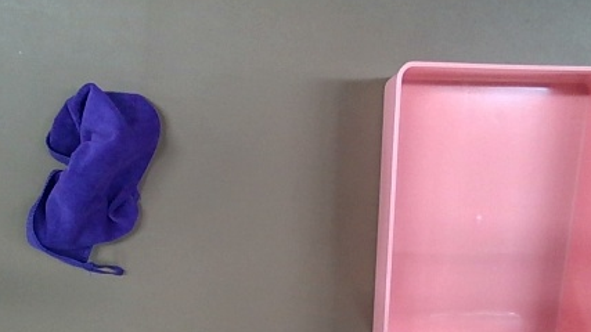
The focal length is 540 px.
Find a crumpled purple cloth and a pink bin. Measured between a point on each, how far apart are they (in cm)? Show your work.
Crumpled purple cloth: at (92, 181), depth ≈ 50.8 cm
Pink bin: at (385, 230), depth ≈ 53.2 cm
Gap across the image ≈ 28.6 cm
Depth gap = 53.2 - 50.8 = 2.4 cm
Straight-line distance = √(gap across the image² + depth gap²) = √(28.6² + 2.4²) = 28.7 cm
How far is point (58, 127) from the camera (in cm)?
53.5
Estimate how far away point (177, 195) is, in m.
0.58
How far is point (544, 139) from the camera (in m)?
0.58
